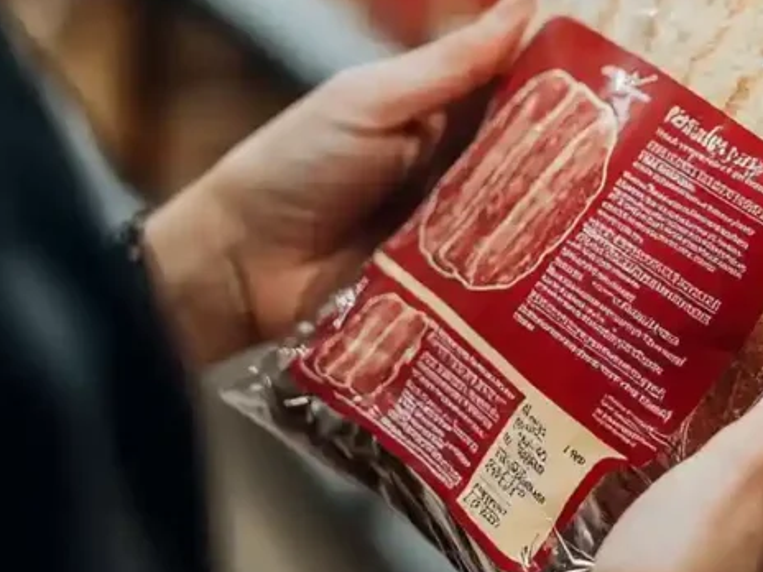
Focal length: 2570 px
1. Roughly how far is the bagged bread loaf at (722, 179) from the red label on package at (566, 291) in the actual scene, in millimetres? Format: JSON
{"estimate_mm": 62}
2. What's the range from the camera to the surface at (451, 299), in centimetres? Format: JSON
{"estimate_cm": 83.3}
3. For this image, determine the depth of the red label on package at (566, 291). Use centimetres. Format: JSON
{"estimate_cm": 80.2}
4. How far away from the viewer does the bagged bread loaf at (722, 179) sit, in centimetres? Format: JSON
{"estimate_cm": 78.6}
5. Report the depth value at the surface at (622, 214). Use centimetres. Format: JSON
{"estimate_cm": 79.9}
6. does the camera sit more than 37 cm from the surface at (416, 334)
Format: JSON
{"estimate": true}
